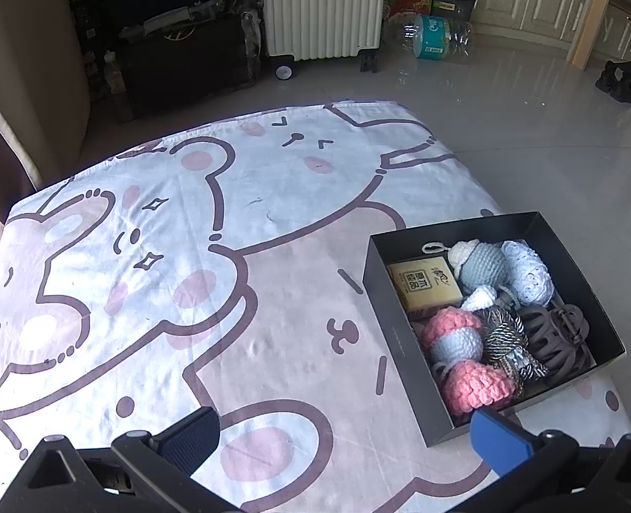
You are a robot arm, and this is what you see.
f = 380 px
Give the 3D distance separating the surface at (183, 18) and the surface at (524, 277). (Unit: m)
Answer:
about 1.003 m
Give the 3D distance separating the surface at (577, 157) and the surface at (45, 150). (Unit: m)
Answer:
about 1.264 m
Give the 3D distance separating the surface at (322, 337) and the surface at (70, 385). (Unit: m)
Answer:
about 0.263 m
How far is the surface at (322, 337) from me, looking through this camera? (Unit: m)
Answer:
about 0.338 m
Tell me how far into the scene the surface at (70, 385) sits, measured from the camera. (Unit: m)
Answer:
about 0.311 m
does the camera sit more than 0.5 m from the surface at (619, 357)
Answer yes or no.
Answer:
no
What's the camera's distance to the surface at (577, 157)? (Unit: m)
Answer:
about 0.866 m
how much further back is the surface at (183, 18) compared to the surface at (524, 277)
(Unit: m)
Answer:
about 0.497 m
